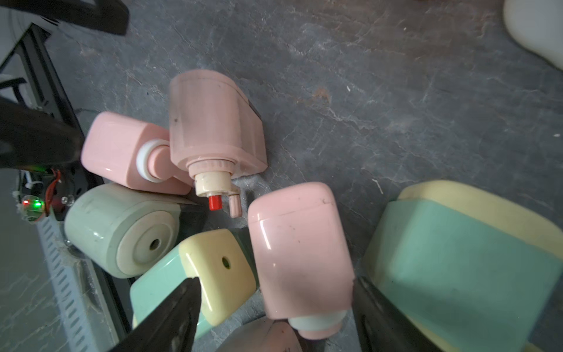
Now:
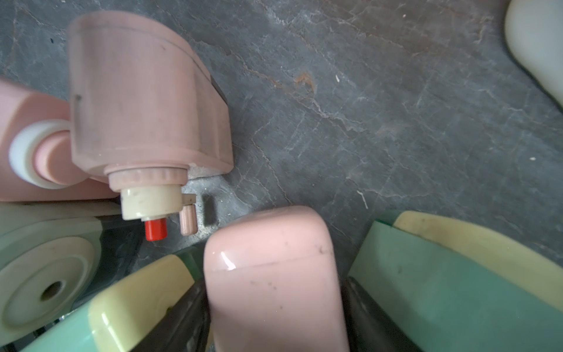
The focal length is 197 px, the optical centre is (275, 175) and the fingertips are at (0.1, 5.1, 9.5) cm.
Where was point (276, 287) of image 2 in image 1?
[294, 228]
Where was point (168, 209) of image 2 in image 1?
[223, 187]
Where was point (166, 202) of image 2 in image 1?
[221, 183]
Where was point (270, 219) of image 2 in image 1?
[289, 187]
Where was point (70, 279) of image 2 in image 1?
[163, 240]
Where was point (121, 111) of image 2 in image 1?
[197, 125]
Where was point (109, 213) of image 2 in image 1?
[183, 202]
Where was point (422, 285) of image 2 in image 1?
[403, 228]
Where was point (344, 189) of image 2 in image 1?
[360, 178]
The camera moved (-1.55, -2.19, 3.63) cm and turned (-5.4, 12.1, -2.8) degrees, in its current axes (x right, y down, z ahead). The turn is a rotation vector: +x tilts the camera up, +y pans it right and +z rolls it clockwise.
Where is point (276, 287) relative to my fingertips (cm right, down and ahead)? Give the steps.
Match in image 1: (294, 228)
Lens distortion: small
Corrected for the turn = (294, 228) rotated by (5.4, -12.1, 2.8) degrees = (250, 208)
Parallax in y = 208 - 287 = -79 px
Pixels from centre = 208 - 175 = 33 px
Depth = (focal length * move down - pixels from centre * move ahead) / parallax = (197 * (-2.19) - 33 * 3.63) / (-79) = (-431.43 - 119.79) / (-79) = -551.22 / (-79) = 7.0 cm
Right of the camera ~ 0.0 cm
Down from the camera ~ 3.7 cm
From the fingertips = (right, down, depth) - fingertips = (0.0, 3.7, 7.0) - (0.1, 5.1, 9.5) = (-0.1, -1.4, -2.5) cm
Would the fingertips close on that exact spot? no
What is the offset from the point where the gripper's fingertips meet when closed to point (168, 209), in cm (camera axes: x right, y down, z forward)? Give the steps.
Match in image 1: (223, 187)
Lens distortion: small
Corrected for the turn = (223, 187) rotated by (5.4, -12.1, 2.8) degrees = (175, 165)
Parallax in y = 165 - 209 = -44 px
Pixels from centre = 165 - 175 = -10 px
Depth = (focal length * move down - pixels from centre * move ahead) / parallax = (197 * (-2.19) - (-10) * 3.63) / (-44) = (-431.43 - (-36.3)) / (-44) = -395.13 / (-44) = 9.0 cm
Right of the camera = (x - centre x) * depth / focal length = (168 - 275) * 9.0 / 197 = -4.9 cm
Down from the camera = (y - centre y) * depth / focal length = (209 - 175) * 9.0 / 197 = 1.6 cm
From the fingertips = (right, down, depth) - fingertips = (-4.9, 1.6, 9.0) - (0.1, 5.1, 9.5) = (-5.0, -3.5, -0.5) cm
Would the fingertips close on that exact spot? no
